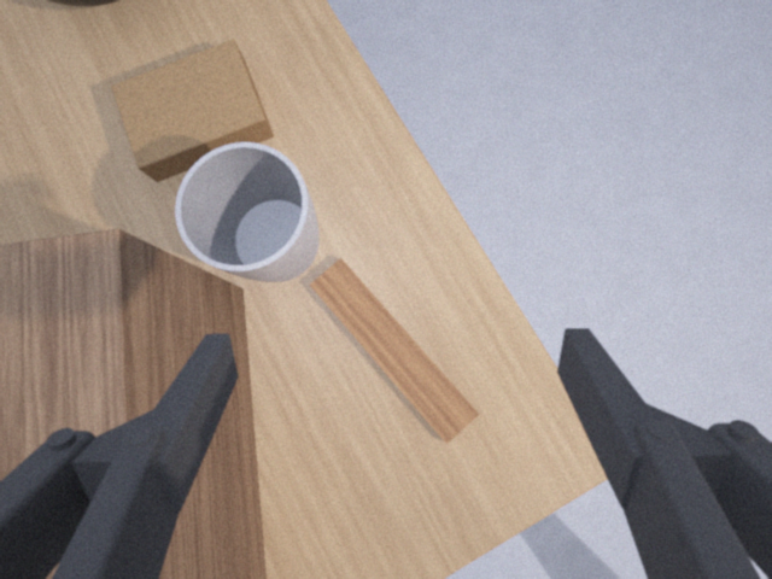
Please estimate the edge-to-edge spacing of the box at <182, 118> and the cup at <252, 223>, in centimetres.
4.8
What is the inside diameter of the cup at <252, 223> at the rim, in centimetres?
8.1
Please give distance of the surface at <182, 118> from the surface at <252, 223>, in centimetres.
10.1
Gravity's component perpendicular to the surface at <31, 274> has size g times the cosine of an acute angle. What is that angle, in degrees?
0
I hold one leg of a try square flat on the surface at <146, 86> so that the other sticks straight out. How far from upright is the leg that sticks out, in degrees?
0
